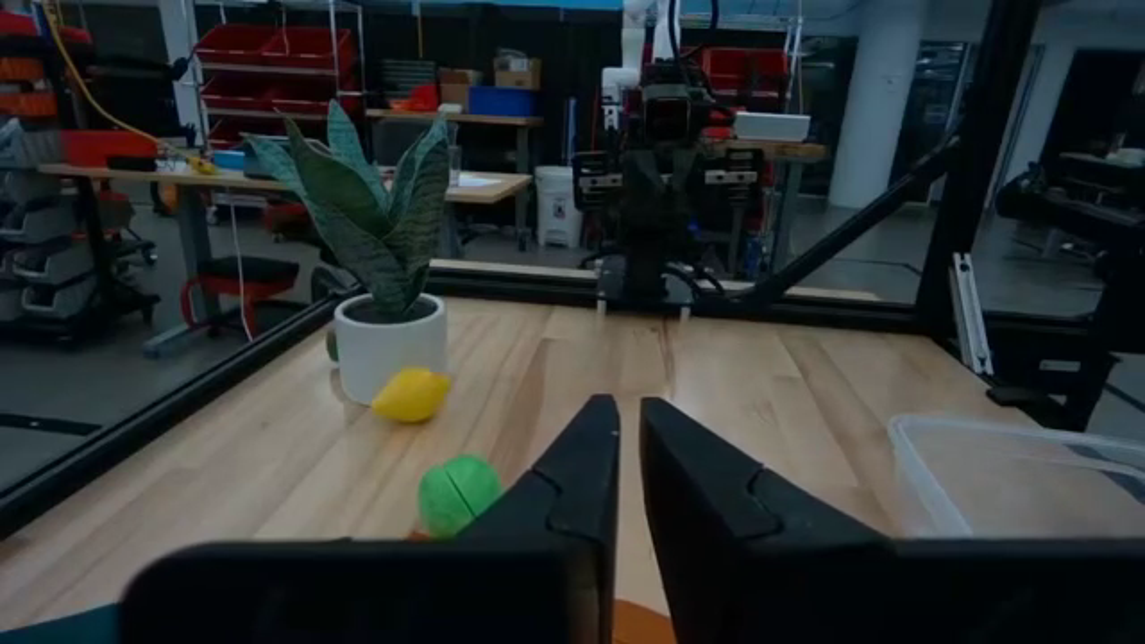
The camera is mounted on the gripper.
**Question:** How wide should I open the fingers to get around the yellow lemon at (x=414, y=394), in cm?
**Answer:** 4.6 cm

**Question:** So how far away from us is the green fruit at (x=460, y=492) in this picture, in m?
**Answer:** 0.326 m

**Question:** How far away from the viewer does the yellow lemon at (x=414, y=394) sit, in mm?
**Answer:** 454 mm

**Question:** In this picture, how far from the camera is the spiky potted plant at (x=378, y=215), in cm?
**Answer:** 43.9 cm

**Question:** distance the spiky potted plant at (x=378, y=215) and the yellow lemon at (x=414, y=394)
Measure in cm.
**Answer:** 14.0 cm

